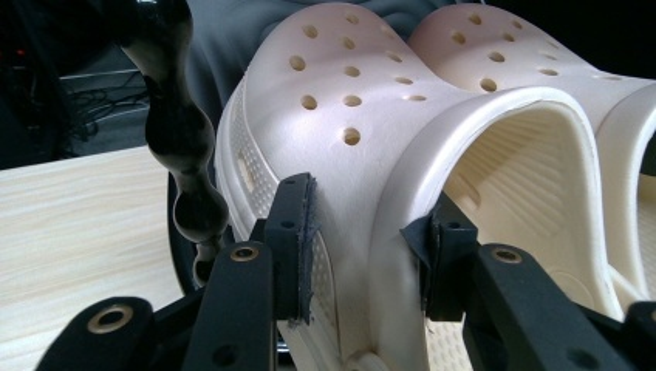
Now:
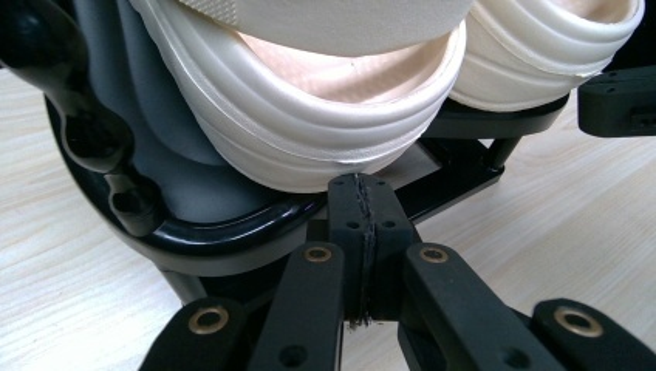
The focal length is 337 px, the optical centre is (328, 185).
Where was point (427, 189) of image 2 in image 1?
hidden
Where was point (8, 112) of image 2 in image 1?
[111, 189]
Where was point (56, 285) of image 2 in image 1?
hidden
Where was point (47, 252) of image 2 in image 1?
hidden
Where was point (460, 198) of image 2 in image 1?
hidden
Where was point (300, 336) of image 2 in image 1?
on the gripper
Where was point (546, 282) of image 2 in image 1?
out of view
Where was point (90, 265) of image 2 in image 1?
hidden
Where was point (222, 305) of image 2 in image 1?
on the gripper
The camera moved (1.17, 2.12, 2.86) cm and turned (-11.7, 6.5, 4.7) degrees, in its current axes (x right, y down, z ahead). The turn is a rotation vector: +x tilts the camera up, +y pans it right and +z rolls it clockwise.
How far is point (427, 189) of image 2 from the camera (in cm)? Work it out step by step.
In image 1: hidden, so can't triangulate
Depth ≈ 26.7 cm
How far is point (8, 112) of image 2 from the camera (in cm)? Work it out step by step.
In image 1: (111, 189)
Lens distortion: small
Corrected for the turn = (111, 189) rotated by (11.7, -6.5, -4.7) degrees = (47, 138)
Disparity in x = 47 - 8 = 39 px
Pixels from centre = 47 - 328 = -281 px
Depth = (focal length × move right - pixels from centre × move ahead) / disparity = (337 × 1.17 - (-281) × 2.86) / 39 = (394.29 - (-803.66)) / 39 = 1197.95 / 39 = 30.7 cm
